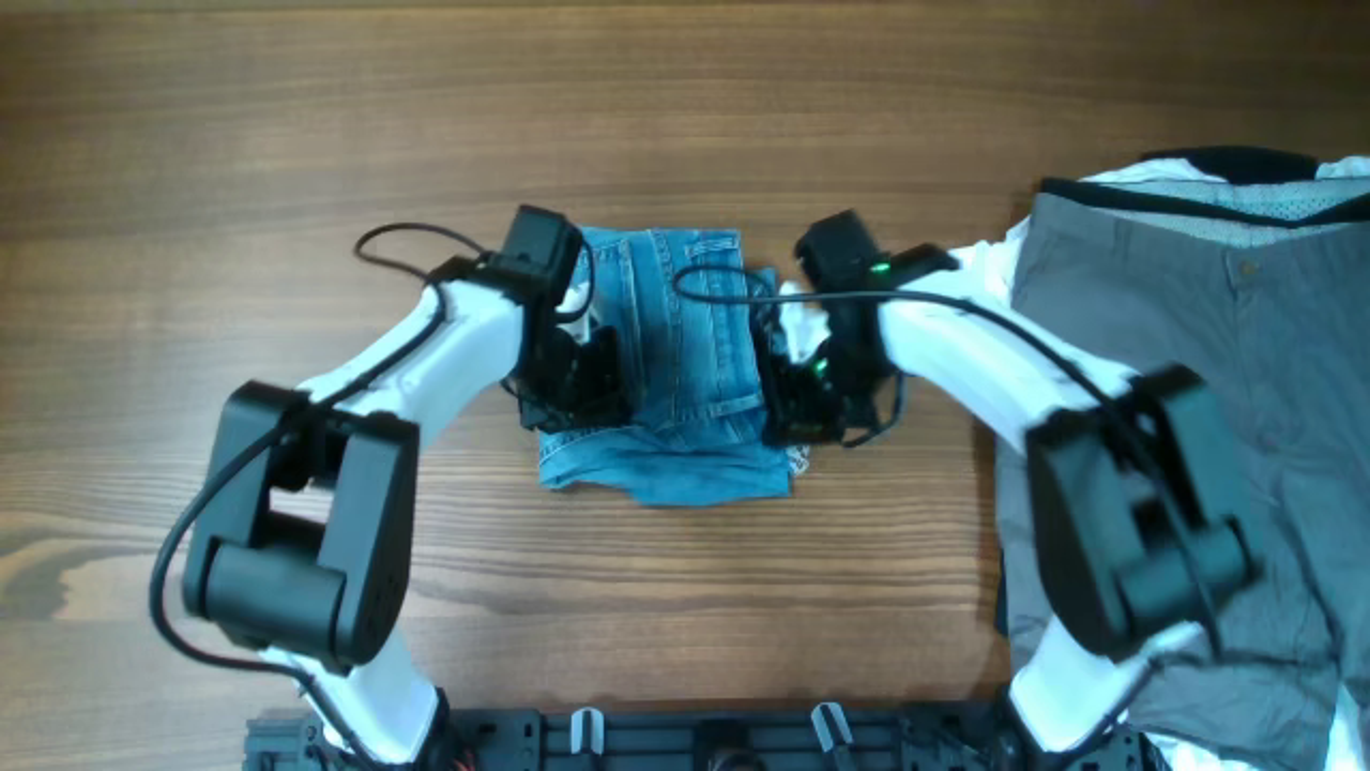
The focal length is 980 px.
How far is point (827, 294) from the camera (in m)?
0.758
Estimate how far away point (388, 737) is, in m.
0.632
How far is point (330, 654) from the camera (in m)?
0.484
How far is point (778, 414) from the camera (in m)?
0.785
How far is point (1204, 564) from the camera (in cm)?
47.9
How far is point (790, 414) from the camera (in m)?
0.787
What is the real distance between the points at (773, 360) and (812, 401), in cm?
4.8
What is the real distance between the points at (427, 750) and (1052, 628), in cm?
42.9
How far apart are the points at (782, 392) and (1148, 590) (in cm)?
36.4
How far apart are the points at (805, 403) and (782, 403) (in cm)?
2.2
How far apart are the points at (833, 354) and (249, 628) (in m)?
0.458
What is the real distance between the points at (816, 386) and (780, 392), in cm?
3.1
